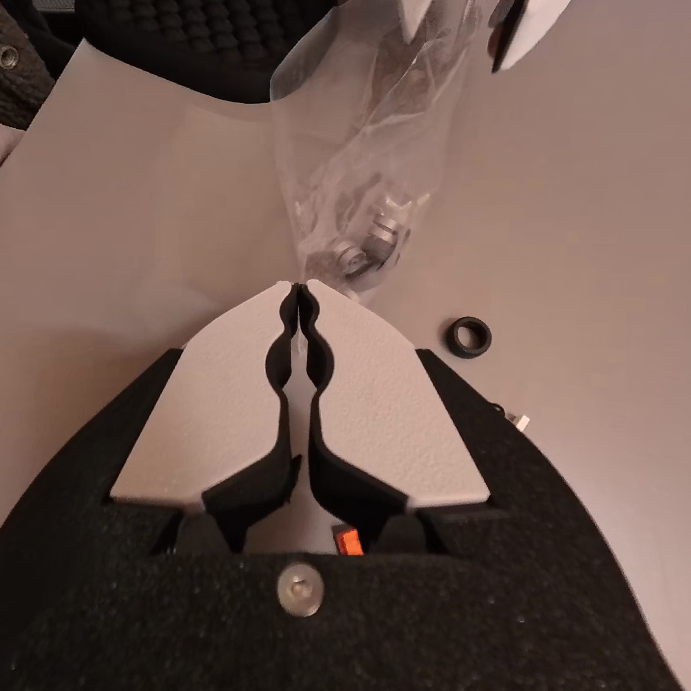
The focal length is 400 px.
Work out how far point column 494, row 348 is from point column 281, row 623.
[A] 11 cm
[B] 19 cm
B
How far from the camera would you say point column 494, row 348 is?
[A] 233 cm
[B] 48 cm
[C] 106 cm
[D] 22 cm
D
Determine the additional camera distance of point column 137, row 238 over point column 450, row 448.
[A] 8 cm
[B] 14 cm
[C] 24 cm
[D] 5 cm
B
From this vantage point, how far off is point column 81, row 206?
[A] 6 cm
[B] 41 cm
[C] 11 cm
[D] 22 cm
D
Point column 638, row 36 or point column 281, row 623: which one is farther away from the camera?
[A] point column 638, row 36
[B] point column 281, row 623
A
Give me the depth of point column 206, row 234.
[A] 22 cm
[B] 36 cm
A
